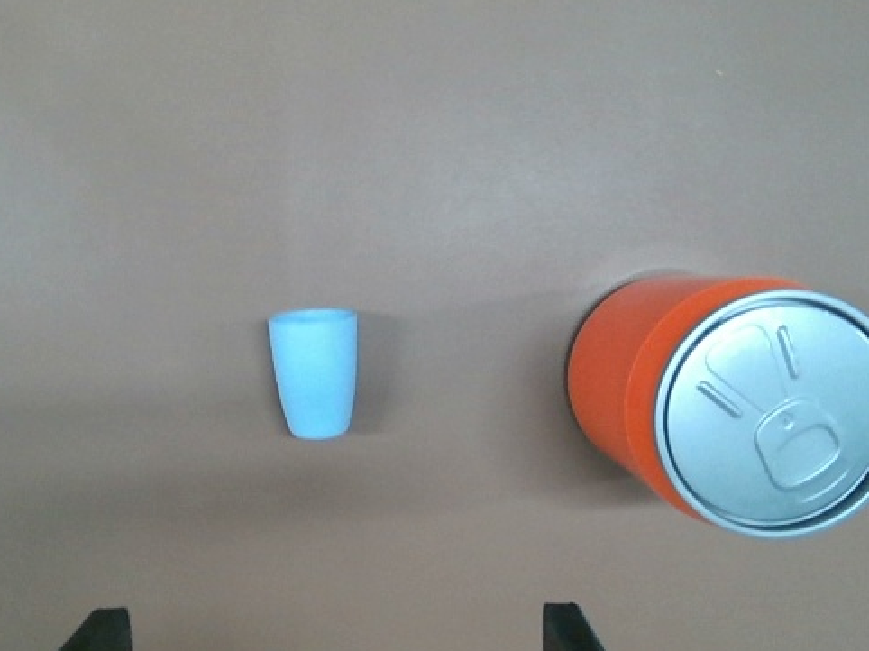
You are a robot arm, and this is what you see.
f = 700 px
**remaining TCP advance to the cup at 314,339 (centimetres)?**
~42.7 centimetres

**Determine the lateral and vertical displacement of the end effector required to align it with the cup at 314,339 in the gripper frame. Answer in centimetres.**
4.4 centimetres left; 2.9 centimetres up

